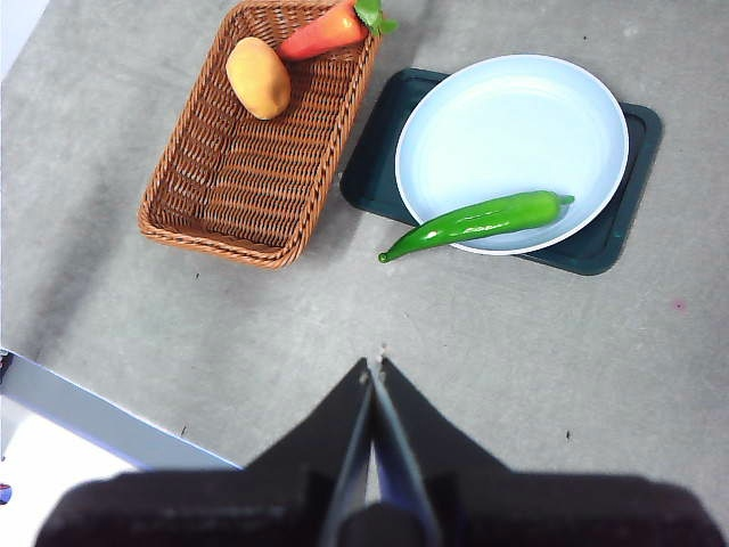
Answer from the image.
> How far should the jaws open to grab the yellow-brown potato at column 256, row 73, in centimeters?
5.5 centimetres
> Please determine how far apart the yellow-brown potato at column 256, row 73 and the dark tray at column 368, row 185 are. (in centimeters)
15.5 centimetres
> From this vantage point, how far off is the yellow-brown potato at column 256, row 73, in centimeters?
51.0 centimetres
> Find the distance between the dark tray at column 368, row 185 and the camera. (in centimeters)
51.4 centimetres
